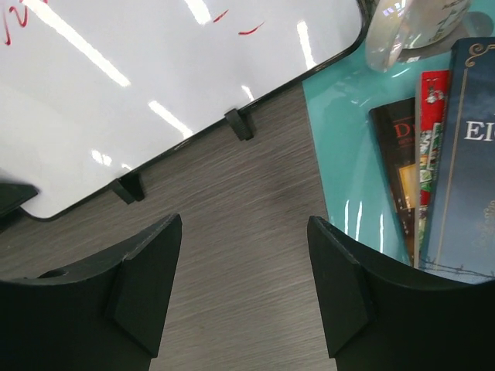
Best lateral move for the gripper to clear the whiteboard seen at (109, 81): right.
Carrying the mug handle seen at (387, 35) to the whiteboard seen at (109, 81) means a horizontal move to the left in the frame.
